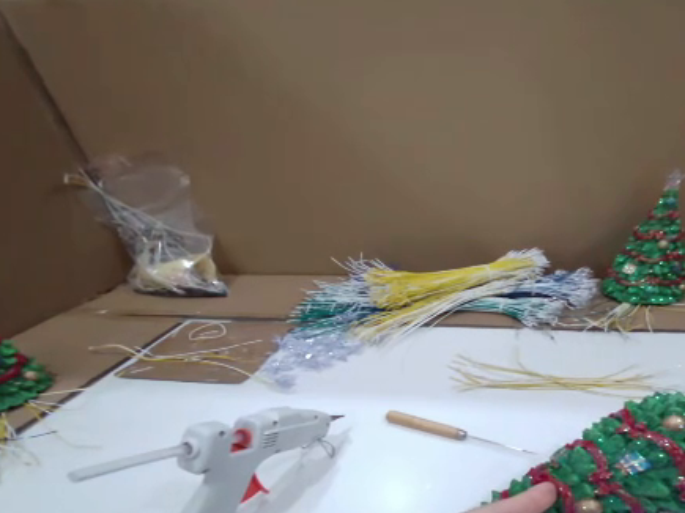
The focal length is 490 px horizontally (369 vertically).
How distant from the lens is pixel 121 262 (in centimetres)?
81.6

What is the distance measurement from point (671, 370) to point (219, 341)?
48.2cm

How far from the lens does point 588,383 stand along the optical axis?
15.60 inches

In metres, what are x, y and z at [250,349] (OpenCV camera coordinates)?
(-0.099, 0.135, 0.552)

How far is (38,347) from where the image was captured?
0.613 metres

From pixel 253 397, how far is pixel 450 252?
1.832 feet

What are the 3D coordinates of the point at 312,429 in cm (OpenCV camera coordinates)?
(-2.3, 16.0, 33.4)

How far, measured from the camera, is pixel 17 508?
0.359 m

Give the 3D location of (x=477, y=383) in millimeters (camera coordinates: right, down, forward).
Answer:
(123, 153, 425)

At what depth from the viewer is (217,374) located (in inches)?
20.01

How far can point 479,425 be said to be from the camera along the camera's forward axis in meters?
0.357

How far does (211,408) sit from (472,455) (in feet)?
0.812

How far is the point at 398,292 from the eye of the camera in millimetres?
588

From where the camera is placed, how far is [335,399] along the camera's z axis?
1.420ft

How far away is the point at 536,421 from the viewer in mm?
351

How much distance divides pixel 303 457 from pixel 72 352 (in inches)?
13.74
